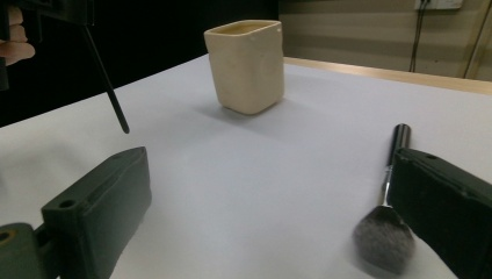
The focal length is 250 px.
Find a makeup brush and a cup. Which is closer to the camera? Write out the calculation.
Makeup brush: pixel (383, 238), depth ≈ 15.0 cm
Cup: pixel (243, 43), depth ≈ 29.0 cm
Comparison: 15.0 < 29.0
Closer to the camera: makeup brush
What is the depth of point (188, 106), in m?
0.41
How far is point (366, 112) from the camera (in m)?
0.32
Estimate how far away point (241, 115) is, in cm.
35.5
